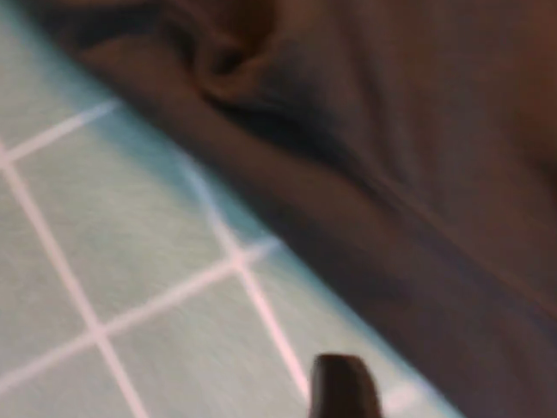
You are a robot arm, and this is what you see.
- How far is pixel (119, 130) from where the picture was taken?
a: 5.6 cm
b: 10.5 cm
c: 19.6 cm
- c
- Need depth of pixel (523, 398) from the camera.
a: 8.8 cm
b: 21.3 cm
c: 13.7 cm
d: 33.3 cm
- b
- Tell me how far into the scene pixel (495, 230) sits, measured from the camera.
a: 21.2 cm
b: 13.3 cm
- a
